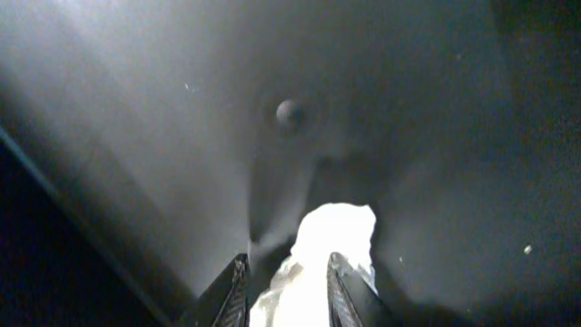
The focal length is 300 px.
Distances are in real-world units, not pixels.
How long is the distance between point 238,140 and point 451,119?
0.064m

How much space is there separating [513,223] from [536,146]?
2.7 cm

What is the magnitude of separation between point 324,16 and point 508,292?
0.117m

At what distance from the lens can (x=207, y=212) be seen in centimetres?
10.1

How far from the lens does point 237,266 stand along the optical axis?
0.082 metres

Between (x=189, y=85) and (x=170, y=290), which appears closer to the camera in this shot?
(x=189, y=85)

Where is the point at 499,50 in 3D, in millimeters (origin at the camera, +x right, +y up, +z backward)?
(56, 31, -79)

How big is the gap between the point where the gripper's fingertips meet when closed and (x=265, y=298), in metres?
0.019

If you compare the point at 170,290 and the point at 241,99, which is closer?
the point at 241,99

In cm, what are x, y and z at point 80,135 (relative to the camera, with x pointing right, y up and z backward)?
(-6.7, 0.9, -9.2)

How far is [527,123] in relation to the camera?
0.086 metres

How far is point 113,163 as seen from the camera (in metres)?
0.095

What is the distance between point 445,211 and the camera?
97mm

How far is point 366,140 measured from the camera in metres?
0.089

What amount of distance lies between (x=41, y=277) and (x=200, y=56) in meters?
0.082

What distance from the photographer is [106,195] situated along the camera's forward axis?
0.099 m

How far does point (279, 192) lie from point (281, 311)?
42 millimetres

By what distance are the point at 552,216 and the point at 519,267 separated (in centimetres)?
2.2

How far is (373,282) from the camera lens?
10.8 centimetres

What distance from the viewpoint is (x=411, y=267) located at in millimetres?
106

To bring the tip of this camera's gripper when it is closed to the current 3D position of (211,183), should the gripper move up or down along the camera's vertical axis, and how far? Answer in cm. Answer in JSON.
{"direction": "up", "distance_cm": 2.7}

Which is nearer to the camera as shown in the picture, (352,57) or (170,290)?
(352,57)

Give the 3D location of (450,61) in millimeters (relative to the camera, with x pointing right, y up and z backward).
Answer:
(44, 28, -80)

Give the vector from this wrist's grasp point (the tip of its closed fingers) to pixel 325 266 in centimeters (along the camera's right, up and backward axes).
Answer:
(1.2, 0.0, -0.3)

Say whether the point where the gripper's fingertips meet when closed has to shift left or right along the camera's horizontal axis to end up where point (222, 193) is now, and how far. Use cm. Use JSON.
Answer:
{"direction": "left", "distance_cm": 2.2}
